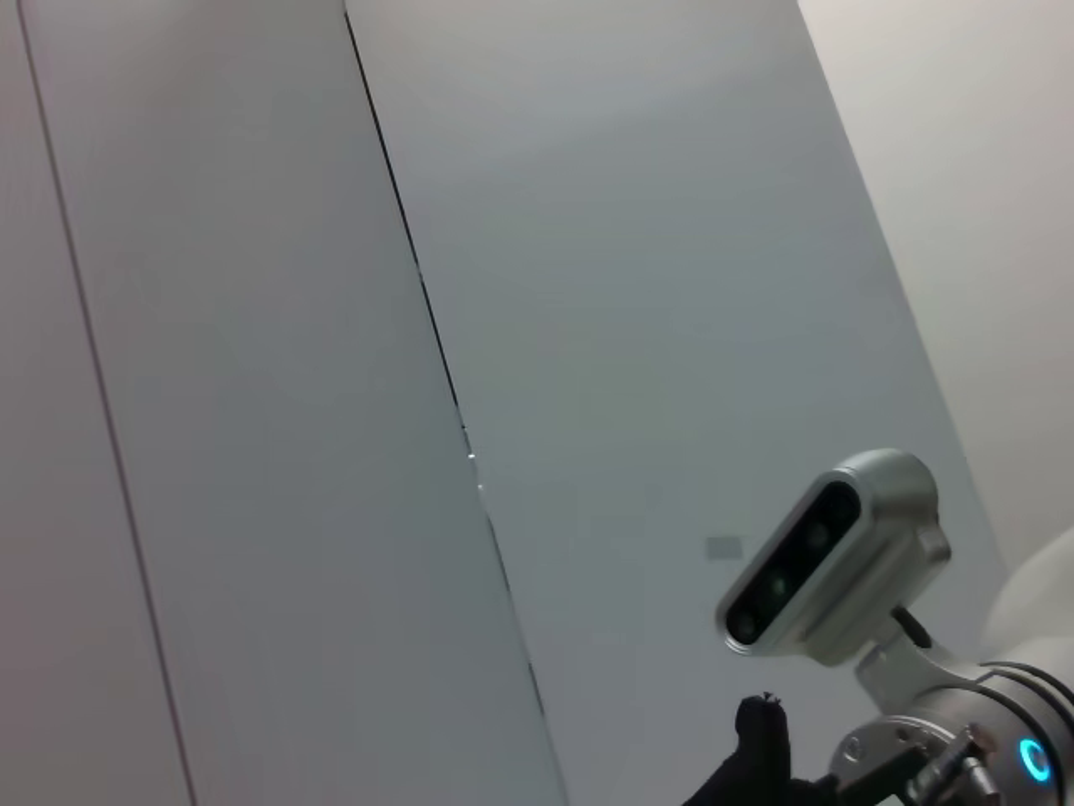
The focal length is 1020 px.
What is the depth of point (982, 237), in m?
1.47
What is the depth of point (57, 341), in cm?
56.5
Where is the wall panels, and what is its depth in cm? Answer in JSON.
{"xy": [640, 338], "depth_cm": 93.4}
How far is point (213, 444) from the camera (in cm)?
65.4
